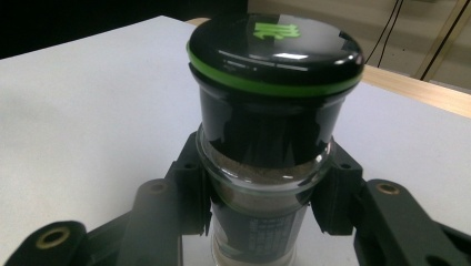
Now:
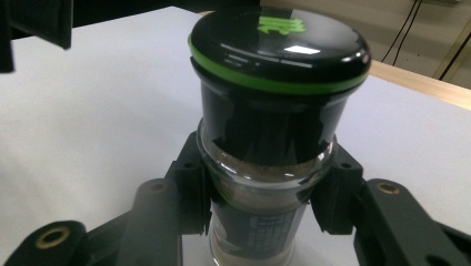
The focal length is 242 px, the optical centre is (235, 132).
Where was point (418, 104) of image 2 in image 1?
[400, 107]
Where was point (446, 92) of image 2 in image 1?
[426, 92]
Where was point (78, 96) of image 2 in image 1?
[76, 115]
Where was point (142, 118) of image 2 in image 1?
[141, 134]
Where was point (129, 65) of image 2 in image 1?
[123, 81]
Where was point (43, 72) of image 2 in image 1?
[40, 91]
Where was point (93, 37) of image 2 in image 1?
[86, 52]
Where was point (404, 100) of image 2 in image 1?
[387, 103]
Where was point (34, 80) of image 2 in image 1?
[32, 100]
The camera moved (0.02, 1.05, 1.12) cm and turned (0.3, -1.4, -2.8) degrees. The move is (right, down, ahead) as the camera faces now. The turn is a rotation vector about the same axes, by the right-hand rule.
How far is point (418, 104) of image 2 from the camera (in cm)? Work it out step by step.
Same point in image 1: (400, 107)
Lens distortion: small
Corrected for the turn = (400, 107) rotated by (-0.3, 1.4, 2.8) degrees = (410, 116)
Shift in y = 116 - 104 = 12 px
Pixels from centre = 116 - 132 = -16 px
Depth = (focal length * move down - pixels from centre * move ahead) / shift = (242 * 1.05 - (-16) * 1.12) / 12 = (254.1 - (-17.92)) / 12 = 272.02 / 12 = 22.7 cm
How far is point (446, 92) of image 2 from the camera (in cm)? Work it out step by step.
Same point in image 1: (426, 92)
Lens distortion: small
Corrected for the turn = (426, 92) rotated by (-0.3, 1.4, 2.8) degrees = (437, 102)
Shift in y = 102 - 92 = 10 px
Pixels from centre = 102 - 132 = -30 px
Depth = (focal length * move down - pixels from centre * move ahead) / shift = (242 * 1.05 - (-30) * 1.12) / 10 = (254.1 - (-33.6)) / 10 = 287.7 / 10 = 28.8 cm
